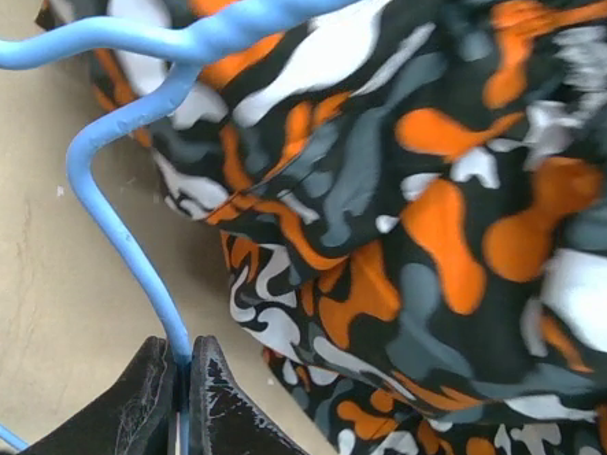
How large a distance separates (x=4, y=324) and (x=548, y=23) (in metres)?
0.32

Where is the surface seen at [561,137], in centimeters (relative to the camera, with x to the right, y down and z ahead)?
(7.5, -2.6, 18.6)

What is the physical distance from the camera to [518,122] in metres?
0.19

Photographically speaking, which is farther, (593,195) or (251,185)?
(251,185)

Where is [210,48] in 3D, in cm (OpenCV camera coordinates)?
(-1.3, -2.4, 8.0)

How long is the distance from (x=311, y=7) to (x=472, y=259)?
0.15 metres

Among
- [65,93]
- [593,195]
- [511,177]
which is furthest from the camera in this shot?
[65,93]

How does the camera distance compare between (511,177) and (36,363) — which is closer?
(511,177)

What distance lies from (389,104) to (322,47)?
4.1 centimetres

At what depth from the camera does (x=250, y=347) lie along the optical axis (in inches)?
17.48

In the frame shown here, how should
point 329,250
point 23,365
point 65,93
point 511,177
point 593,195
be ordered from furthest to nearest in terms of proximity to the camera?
point 65,93 → point 23,365 → point 329,250 → point 511,177 → point 593,195

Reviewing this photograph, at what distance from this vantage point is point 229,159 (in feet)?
0.69

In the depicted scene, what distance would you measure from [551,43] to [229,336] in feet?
1.01

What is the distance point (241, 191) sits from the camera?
218 millimetres

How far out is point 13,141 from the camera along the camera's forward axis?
37.1 cm

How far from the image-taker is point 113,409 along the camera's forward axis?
8.9 centimetres

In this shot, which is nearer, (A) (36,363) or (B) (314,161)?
(B) (314,161)

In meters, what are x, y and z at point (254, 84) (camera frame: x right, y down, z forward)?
(-0.015, -0.043, 0.177)

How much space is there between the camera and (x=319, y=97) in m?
0.18

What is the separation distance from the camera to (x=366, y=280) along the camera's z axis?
237mm

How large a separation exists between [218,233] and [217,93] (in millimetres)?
269

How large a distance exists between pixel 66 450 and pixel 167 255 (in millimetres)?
353

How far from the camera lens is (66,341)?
36.1 centimetres
